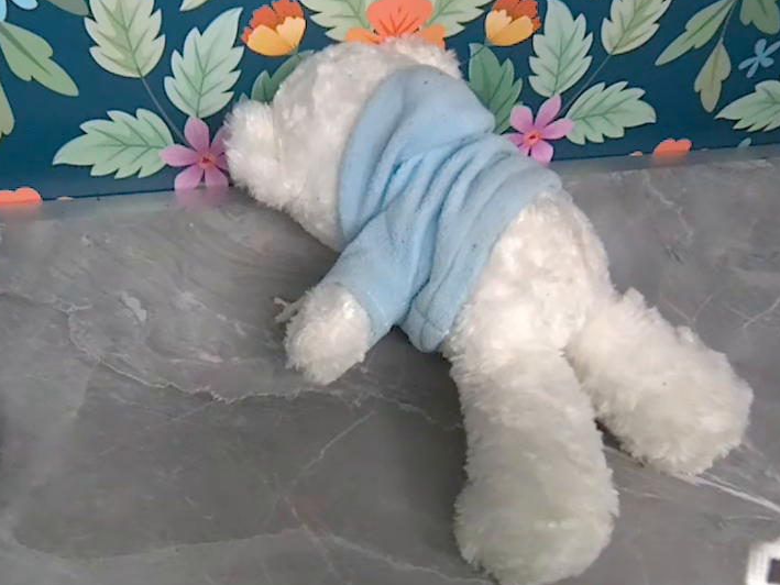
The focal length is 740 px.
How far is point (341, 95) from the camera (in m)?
0.39
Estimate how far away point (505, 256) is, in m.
0.35
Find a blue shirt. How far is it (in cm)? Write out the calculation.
Location: (435, 190)
Edge pixels: (352, 293), (488, 112)
Size in the image = √((488 − 352)² + (293 − 112)²) = 226 px
True size ≈ 11.4 cm
Depth = focal length × true size ÷ size in the image = 740 × 11.4 ÷ 226 = 37.3 cm
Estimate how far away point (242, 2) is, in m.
0.43
